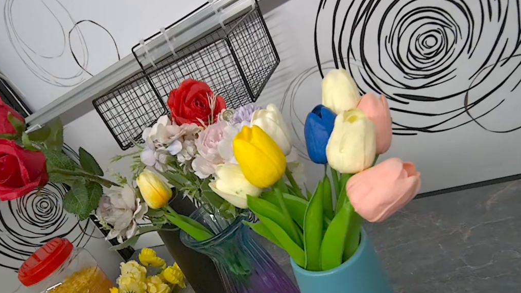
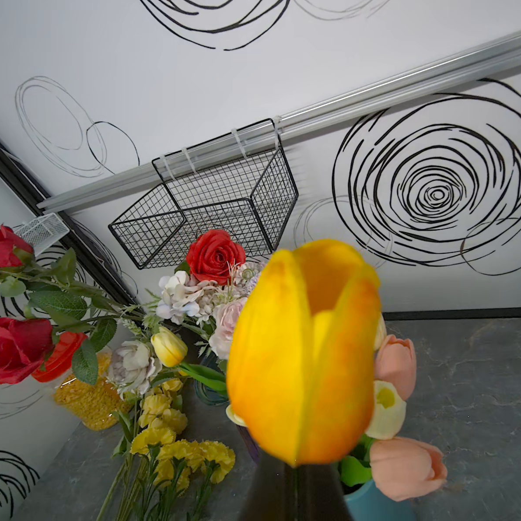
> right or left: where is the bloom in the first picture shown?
right
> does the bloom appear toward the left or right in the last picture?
right
